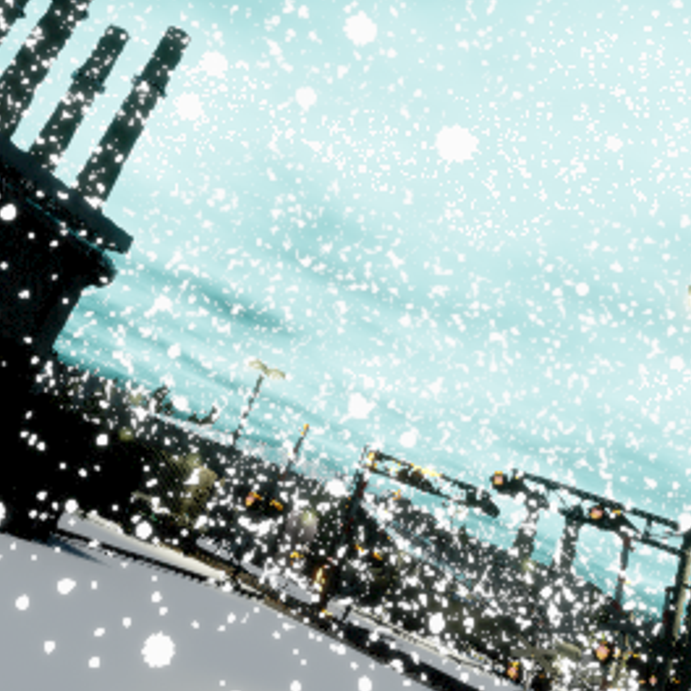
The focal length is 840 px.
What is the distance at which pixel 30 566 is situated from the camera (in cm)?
2144

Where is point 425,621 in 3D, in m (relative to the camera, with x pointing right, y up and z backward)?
(6.73, -22.62, -80.15)

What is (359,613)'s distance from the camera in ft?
234

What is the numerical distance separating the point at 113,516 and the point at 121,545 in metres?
6.05

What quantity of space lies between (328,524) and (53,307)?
161 ft

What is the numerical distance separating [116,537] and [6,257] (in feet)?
41.5

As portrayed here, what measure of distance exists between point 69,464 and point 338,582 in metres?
56.4

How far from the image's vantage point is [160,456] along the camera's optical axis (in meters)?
47.8

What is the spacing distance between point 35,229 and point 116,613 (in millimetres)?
14739

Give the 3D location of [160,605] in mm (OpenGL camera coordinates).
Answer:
(-5151, -6808, -25191)

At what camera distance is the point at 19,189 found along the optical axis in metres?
30.4

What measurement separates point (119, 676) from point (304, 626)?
2541 cm

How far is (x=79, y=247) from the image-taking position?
31.4 meters

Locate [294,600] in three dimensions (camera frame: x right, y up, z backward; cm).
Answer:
(-273, -1237, -4700)

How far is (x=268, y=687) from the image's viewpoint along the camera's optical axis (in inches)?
802

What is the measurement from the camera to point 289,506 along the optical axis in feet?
263

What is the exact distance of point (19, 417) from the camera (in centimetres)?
2436

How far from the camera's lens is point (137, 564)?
33338 mm
